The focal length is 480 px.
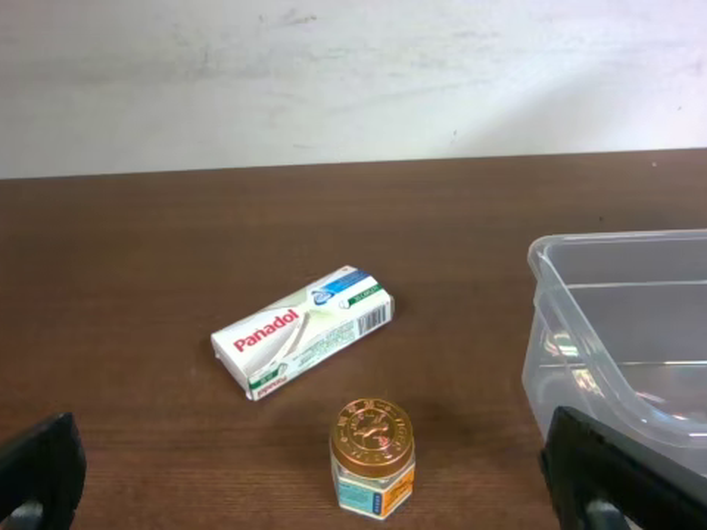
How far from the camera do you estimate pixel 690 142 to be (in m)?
0.630

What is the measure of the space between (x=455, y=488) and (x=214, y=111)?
498 millimetres

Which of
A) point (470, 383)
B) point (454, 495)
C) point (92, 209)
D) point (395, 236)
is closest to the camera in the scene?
point (454, 495)

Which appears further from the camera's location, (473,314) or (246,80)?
(246,80)

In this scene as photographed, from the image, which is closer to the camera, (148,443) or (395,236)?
(148,443)

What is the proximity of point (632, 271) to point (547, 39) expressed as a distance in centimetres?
37.8

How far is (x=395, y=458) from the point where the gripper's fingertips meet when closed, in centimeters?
13.7

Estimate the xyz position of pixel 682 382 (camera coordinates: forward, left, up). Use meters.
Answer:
(0.316, -0.207, -0.074)

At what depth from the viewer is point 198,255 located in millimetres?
449

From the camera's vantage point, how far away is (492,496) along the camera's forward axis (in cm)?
25.4

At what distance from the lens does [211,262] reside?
17.27 inches

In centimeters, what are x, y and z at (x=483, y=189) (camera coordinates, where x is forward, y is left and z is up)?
(55.3, -14.6, 8.6)

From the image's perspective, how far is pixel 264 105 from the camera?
0.577m

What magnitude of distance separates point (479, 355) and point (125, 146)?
0.507 meters

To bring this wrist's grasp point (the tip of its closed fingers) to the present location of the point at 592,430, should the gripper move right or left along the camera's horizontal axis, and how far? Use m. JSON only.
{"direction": "right", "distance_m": 0.049}

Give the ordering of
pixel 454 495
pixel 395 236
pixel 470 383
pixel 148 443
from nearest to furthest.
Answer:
pixel 454 495, pixel 148 443, pixel 470 383, pixel 395 236

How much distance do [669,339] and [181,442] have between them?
0.311 metres

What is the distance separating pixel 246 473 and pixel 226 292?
17.3 cm

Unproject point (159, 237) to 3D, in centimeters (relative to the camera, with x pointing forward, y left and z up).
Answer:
(47.6, 19.9, 2.8)

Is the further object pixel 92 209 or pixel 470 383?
pixel 92 209

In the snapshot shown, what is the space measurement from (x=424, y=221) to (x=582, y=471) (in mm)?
418

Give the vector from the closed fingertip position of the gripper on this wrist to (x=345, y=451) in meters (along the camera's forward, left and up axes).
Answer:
(0.126, -0.004, -0.052)

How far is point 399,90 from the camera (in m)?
0.577

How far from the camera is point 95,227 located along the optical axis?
496 mm

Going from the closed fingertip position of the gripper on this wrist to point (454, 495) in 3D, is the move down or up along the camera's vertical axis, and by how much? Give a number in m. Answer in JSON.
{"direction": "down", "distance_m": 0.087}

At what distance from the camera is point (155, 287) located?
40.7 cm

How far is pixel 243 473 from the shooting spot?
0.864ft
